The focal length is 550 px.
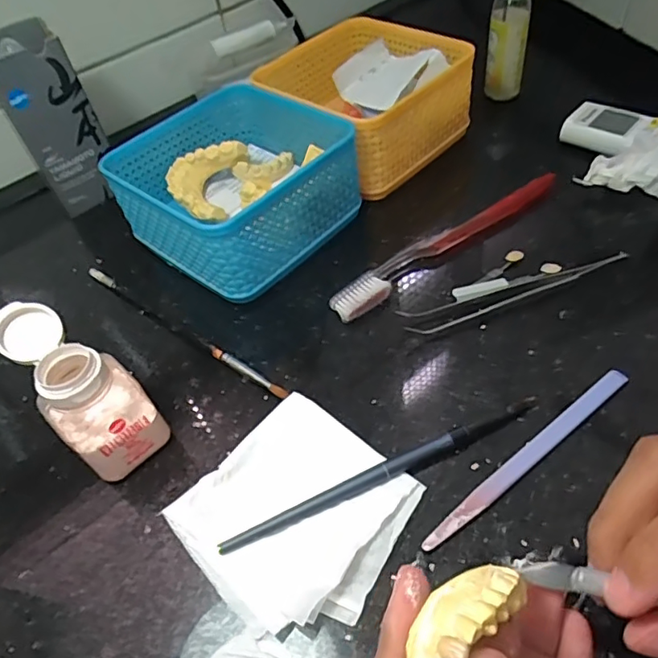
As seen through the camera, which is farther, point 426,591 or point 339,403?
point 339,403

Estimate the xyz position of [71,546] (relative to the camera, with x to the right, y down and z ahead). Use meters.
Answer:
(-0.124, 0.105, 0.263)

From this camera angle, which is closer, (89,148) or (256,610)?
(256,610)

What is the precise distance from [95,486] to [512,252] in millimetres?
278

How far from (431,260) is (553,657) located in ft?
0.788

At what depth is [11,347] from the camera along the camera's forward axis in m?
0.259

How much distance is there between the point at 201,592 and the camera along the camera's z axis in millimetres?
241

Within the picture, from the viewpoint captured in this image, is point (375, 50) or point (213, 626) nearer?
point (213, 626)

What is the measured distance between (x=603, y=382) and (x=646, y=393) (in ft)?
0.069

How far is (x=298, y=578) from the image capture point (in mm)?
230

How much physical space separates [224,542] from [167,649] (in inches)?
1.86

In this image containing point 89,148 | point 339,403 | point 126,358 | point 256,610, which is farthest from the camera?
point 89,148

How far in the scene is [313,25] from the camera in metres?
0.958

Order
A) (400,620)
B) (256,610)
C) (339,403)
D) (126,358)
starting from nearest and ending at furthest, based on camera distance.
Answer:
(400,620), (256,610), (339,403), (126,358)

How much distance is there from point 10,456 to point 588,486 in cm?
29.9

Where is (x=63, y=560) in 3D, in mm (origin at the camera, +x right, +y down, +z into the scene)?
(-126, 110, 259)

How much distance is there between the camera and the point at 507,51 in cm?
47.0

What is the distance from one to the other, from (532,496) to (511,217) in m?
0.196

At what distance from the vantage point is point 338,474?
26.6 centimetres

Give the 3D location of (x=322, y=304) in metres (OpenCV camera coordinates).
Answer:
(-0.004, -0.015, 0.345)

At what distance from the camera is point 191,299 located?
36.3 centimetres

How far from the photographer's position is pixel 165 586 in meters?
0.245

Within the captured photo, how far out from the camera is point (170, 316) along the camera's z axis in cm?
35.6
